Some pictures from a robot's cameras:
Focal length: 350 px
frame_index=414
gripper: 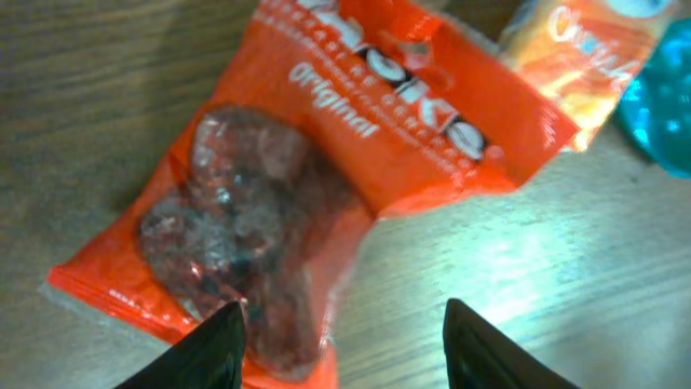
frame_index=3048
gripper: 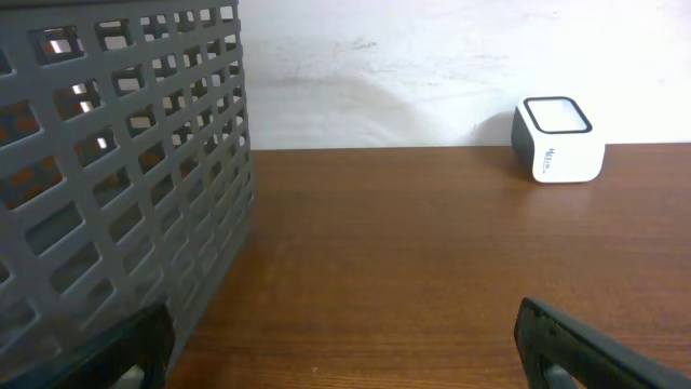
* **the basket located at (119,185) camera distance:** 0.194 m.
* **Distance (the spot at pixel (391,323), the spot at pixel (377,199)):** 0.206 m.
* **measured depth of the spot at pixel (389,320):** 0.305 m.
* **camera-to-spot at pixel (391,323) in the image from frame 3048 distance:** 0.302 m.
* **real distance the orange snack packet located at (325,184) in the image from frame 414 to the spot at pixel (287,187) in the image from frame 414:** 0.012 m.
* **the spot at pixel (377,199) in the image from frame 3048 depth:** 0.479 m.
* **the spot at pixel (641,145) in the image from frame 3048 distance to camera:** 0.574 m.
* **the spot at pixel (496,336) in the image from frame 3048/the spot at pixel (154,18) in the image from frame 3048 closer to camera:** The spot at pixel (154,18) in the image from frame 3048.
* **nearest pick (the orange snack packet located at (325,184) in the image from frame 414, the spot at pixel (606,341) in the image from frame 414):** The orange snack packet located at (325,184) in the image from frame 414.
